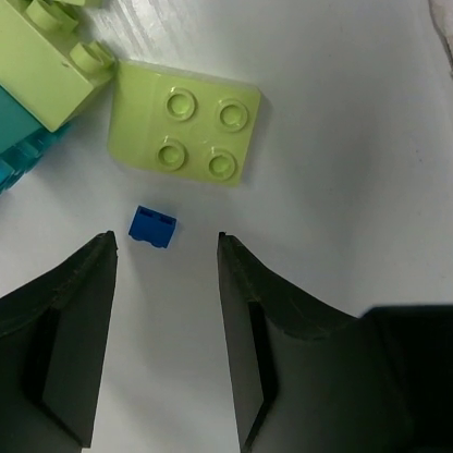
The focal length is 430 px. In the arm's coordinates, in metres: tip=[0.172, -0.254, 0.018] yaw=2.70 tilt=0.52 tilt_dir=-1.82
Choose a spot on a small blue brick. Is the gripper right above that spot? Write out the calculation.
Small blue brick: pixel (152, 227)
Spot straight below the gripper: (169, 231)
Gap right in the picture ~ -0.006 m
Gap up in the picture ~ 0.001 m
Picture right, in the arm's axes = (cos(yaw), sin(yaw)) = (cos(2.70), sin(2.70)) = (-0.904, 0.427)
Picture up, in the arm's axes = (-sin(yaw), cos(yaw)) = (-0.427, -0.904)
Move = gap right * picture right + gap up * picture up = -0.006 * (-0.904, 0.427) + 0.001 * (-0.427, -0.904) = (0.005, -0.003) m
Goal = tip + move = (0.172, -0.254) + (0.005, -0.003) = (0.177, -0.257) m
Length of the move = sqrt(0.005**2 + (-0.003)**2) = 0.006 m
Lined up (within 0.02 m)? 0.006 < 0.02, so yes
